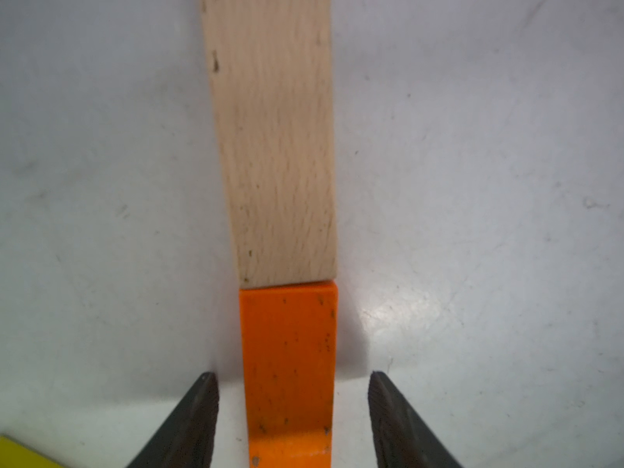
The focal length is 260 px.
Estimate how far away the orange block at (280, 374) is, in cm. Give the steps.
Physical span ≈ 2.8 cm
Endpoints: (243, 374), (334, 374)
Span in pixels = 334 - 243 = 91 px
Depth = focal length * physical span / span in pixels = 260 * 2.8 / 91 = 8.0 cm
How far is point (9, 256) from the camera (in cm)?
7.8
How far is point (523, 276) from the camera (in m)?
0.09
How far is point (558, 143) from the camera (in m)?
0.08
